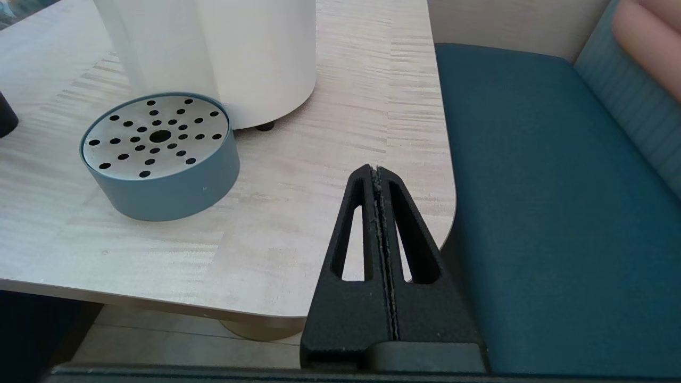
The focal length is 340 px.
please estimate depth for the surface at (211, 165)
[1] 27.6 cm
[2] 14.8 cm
1
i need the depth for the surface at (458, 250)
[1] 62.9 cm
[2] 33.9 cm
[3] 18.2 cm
1
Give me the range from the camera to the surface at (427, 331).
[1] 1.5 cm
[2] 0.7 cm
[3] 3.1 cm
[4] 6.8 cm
4
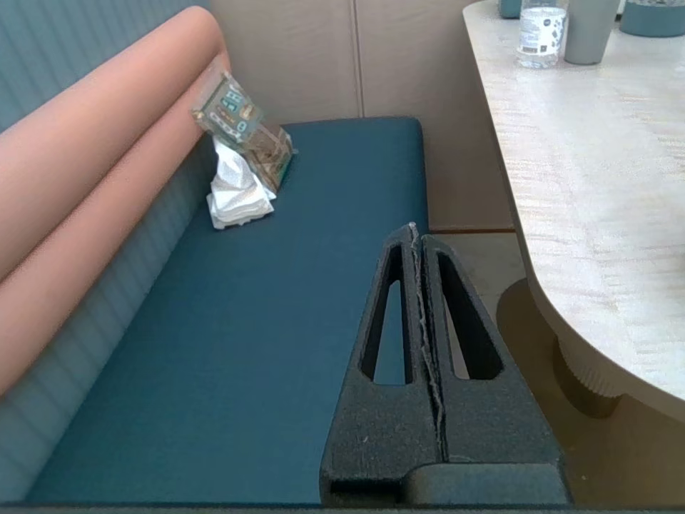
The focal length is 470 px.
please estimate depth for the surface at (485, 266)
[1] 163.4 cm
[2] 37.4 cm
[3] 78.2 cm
1
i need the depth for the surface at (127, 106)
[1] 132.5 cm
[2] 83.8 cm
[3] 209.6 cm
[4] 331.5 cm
2
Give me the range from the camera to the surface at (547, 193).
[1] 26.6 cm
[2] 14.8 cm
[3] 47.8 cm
3
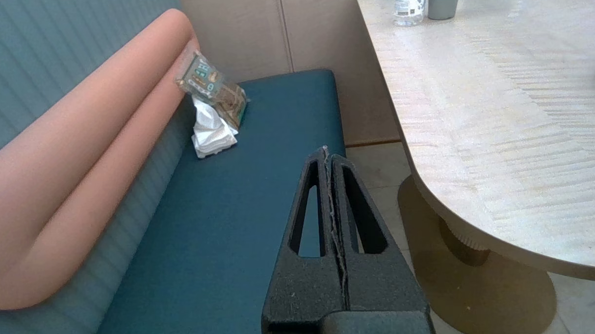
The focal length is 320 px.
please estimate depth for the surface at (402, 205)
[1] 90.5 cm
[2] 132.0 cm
2
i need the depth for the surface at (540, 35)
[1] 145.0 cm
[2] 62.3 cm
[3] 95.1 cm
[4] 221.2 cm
2
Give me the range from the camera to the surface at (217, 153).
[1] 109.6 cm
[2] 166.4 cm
1
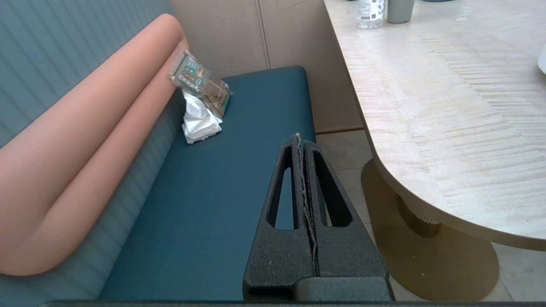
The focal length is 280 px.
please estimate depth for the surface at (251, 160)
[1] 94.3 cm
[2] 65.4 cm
1
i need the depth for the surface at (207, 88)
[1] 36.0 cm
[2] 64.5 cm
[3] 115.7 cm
3
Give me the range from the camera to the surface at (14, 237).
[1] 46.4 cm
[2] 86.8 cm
1
